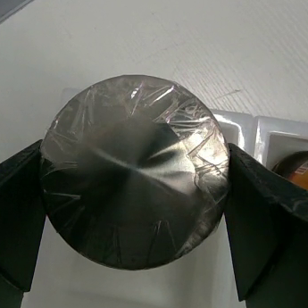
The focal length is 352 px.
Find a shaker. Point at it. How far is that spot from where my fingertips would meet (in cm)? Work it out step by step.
Where the fingertips would meet: pixel (136, 150), depth ≈ 14.9 cm
Shaker: pixel (134, 171), depth ≈ 11.8 cm
Ahead = object depth − fingertip depth = 11.8 − 14.9 = -3.1 cm
Right of the fingertips ≈ 0.0 cm
Down from the fingertips ≈ 0.4 cm
Distance = √(ahead² + right² + down²) = √((-3.1)² + 0.0² + 0.4²) = 3.1 cm
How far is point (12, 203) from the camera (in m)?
0.10
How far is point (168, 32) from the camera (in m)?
0.30
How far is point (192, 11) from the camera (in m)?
0.30
